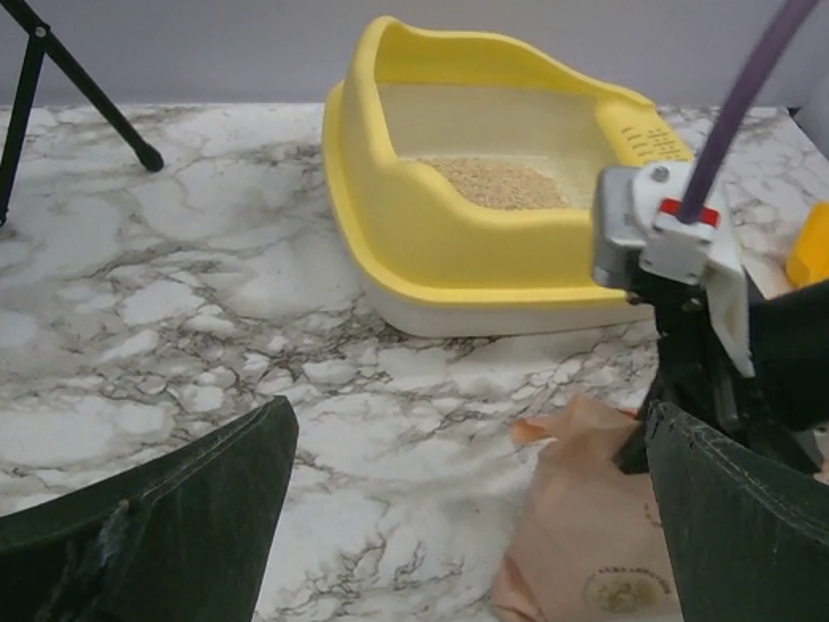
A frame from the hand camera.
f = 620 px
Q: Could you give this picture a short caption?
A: Robot gripper near a yellow litter box
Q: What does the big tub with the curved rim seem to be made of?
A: It seems to be made of plastic.
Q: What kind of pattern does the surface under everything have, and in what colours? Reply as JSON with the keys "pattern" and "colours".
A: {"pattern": "marble veining", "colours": ["white", "grey"]}
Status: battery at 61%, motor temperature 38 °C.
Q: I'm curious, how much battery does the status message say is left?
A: The status message says the battery is at 61%.
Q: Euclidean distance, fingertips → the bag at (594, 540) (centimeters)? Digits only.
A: 24.3
